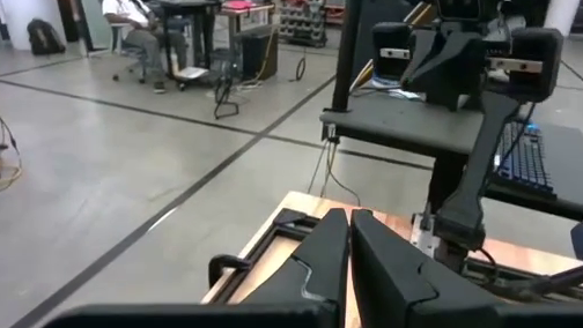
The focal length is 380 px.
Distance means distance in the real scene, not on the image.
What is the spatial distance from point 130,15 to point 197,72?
2.774 feet

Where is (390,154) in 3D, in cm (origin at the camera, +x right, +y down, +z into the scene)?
(79.7, -8.0, 296.8)

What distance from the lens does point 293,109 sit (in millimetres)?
3761

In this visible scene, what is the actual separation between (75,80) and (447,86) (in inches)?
191.05

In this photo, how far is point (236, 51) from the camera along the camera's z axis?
4022 mm

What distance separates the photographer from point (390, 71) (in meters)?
0.420

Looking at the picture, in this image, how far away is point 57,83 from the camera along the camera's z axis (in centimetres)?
425.0

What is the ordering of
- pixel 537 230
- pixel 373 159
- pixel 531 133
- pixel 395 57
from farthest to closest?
pixel 373 159 > pixel 537 230 > pixel 531 133 > pixel 395 57

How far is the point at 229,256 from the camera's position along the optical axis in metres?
0.715

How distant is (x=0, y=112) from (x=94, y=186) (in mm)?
1775

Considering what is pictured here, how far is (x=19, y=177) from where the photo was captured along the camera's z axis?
2.576 meters

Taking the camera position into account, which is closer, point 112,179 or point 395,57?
point 395,57

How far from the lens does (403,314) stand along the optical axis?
0.196 ft

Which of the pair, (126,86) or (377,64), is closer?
(377,64)

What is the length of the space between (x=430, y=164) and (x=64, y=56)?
16.457 ft

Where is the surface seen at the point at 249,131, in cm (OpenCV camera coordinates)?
(-36.0, -28.7, 327.6)

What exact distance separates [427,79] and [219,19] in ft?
13.741

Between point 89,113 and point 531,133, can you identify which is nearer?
point 531,133

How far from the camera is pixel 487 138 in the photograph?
0.653m

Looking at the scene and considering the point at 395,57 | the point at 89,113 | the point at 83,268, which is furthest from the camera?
the point at 89,113

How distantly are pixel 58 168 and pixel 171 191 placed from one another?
35.02 inches

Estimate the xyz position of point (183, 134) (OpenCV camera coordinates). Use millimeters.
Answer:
(-896, -248, 3181)

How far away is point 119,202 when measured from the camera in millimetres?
2341
